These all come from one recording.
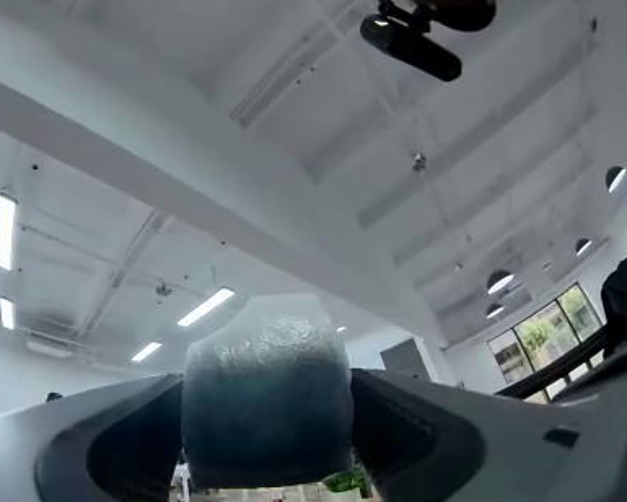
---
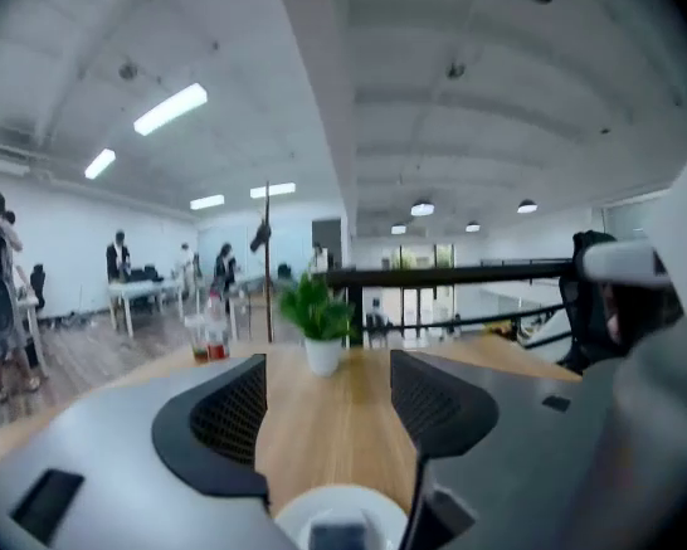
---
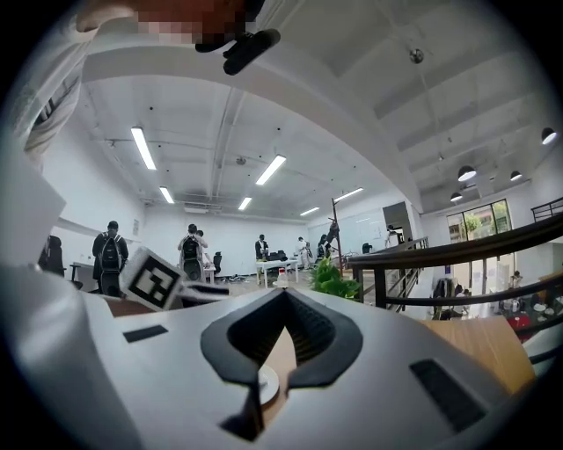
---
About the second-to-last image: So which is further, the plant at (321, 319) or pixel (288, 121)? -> pixel (288, 121)
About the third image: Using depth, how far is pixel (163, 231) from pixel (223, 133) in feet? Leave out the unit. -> 15.2
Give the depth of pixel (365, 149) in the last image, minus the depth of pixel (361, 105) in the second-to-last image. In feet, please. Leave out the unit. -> -4.0
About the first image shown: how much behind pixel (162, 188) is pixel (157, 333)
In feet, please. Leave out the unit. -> 12.5
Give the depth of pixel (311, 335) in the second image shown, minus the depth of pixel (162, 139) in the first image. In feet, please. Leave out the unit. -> -1.9
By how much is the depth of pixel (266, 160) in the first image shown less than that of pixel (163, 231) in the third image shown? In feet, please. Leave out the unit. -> 7.0
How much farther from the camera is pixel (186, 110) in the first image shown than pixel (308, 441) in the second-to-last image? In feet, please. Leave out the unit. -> 3.8
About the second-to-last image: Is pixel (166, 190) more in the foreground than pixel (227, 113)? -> no
